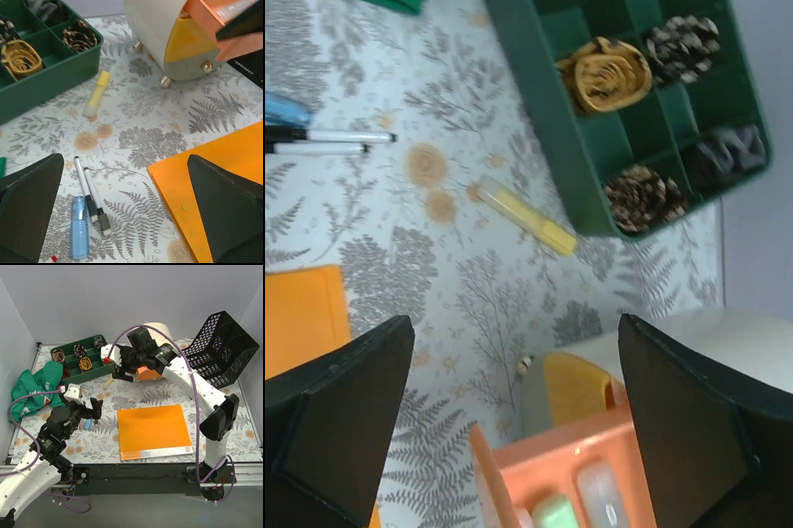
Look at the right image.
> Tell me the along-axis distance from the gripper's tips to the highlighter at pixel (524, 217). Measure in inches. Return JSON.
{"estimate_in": 9.2}
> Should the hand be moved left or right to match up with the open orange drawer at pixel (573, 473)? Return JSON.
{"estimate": "right"}
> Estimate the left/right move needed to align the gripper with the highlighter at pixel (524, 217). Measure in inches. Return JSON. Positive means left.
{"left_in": -0.2}
